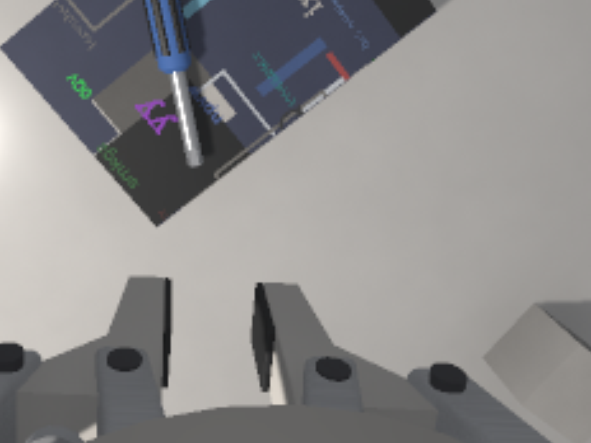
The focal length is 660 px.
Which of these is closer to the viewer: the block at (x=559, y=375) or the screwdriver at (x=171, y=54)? The screwdriver
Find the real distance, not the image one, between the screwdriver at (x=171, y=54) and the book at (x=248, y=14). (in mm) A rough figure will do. 50 millimetres
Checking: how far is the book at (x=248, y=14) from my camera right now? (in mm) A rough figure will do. 346 millimetres
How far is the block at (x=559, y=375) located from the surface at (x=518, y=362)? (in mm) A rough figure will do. 27 millimetres
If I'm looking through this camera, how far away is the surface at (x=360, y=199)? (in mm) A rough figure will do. 418 millimetres
